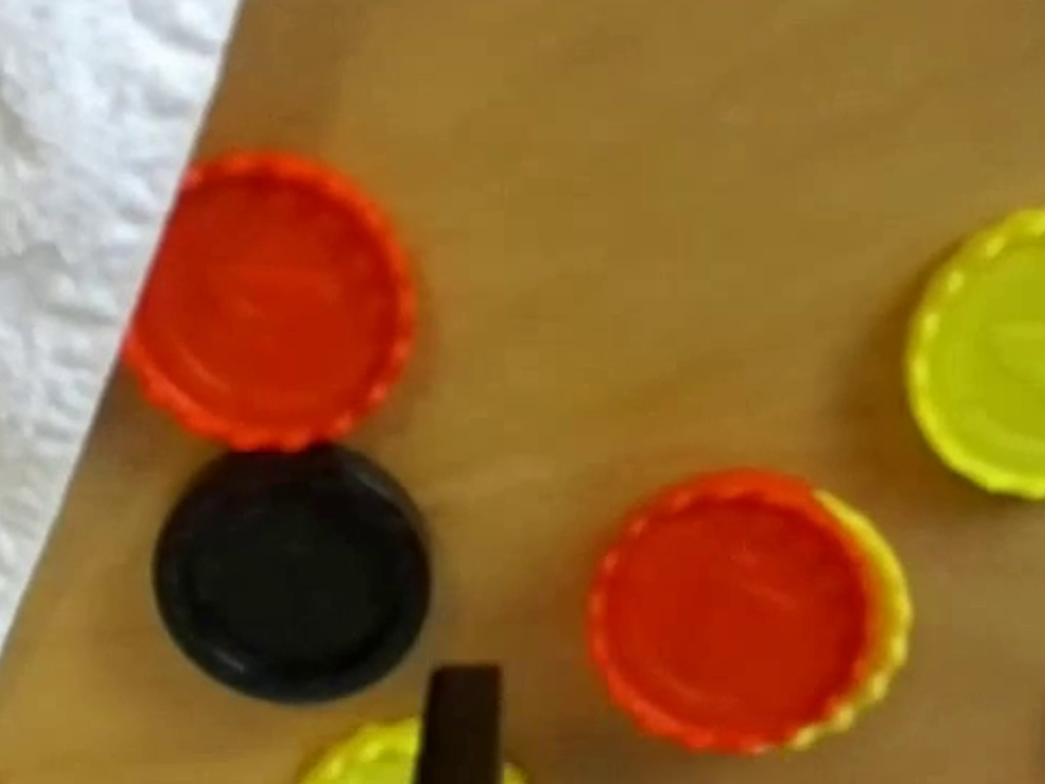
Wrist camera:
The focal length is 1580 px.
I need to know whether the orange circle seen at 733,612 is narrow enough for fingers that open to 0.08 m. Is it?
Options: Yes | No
Yes
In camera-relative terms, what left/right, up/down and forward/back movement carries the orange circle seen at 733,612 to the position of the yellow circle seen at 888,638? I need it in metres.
right: 0.017 m / down: 0.003 m / back: 0.004 m
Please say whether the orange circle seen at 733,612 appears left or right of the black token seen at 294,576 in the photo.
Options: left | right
right
